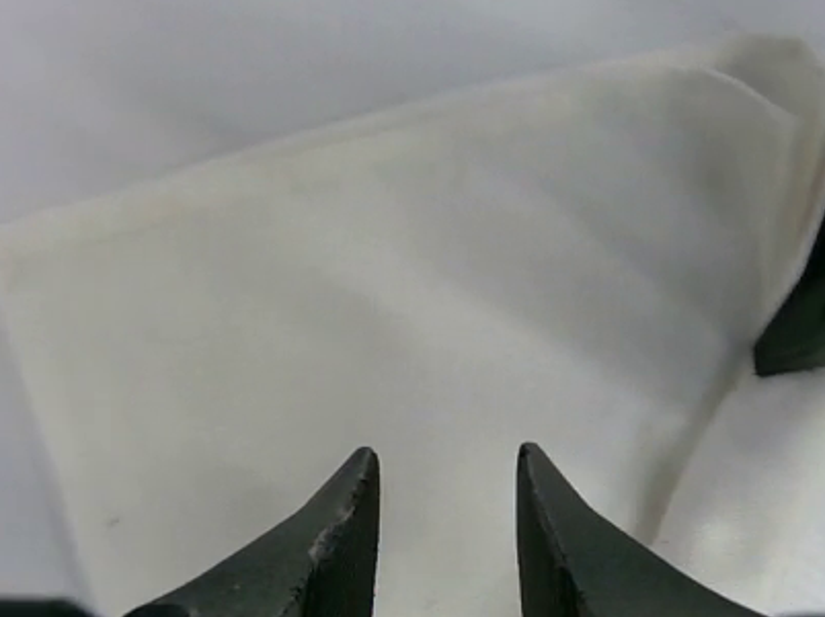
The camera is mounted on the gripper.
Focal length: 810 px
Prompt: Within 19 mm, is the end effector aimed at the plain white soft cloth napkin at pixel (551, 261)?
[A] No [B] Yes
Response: A

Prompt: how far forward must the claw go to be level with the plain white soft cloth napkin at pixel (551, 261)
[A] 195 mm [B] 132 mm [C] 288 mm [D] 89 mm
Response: D

